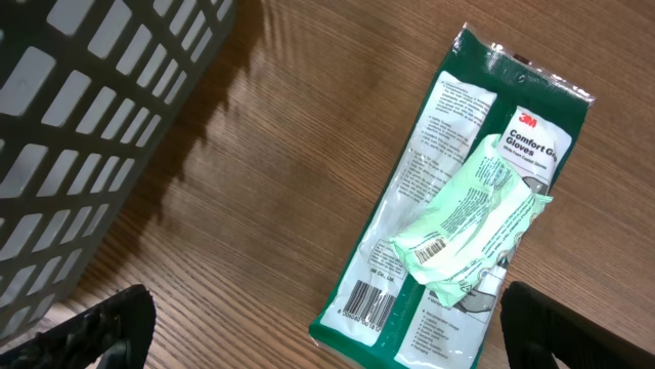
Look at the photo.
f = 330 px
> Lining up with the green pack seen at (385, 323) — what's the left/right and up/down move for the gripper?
right by 4.6 centimetres, then down by 14.8 centimetres
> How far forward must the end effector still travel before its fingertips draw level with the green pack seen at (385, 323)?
12.3 centimetres
